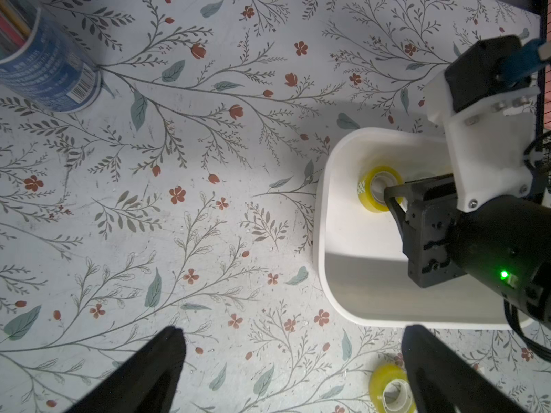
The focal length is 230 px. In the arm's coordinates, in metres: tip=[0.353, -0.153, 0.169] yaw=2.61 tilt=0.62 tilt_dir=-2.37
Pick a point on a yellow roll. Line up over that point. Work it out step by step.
Yellow roll: at (381, 177)
Where the gripper would land: (264, 275)
Offset right in the image ≈ 0.129 m
Offset up in the image ≈ 0.102 m
Image right, in the arm's axes = (cos(yaw), sin(yaw)) = (cos(2.61), sin(2.61)) = (-0.862, 0.507)
Image up, in the arm's axes = (-sin(yaw), cos(yaw)) = (-0.507, -0.862)
Move = offset right · image right + offset up · image up = 0.129 · (-0.862, 0.507) + 0.102 · (-0.507, -0.862) = (-0.163, -0.023) m
New position = tip + move = (0.353, -0.153) + (-0.163, -0.023) = (0.190, -0.176) m
Length of the move = √((-0.163)² + (-0.023)²) = 0.165 m
Lined up before the move (within 0.02 m)? 0.165 ≥ 0.02, so no
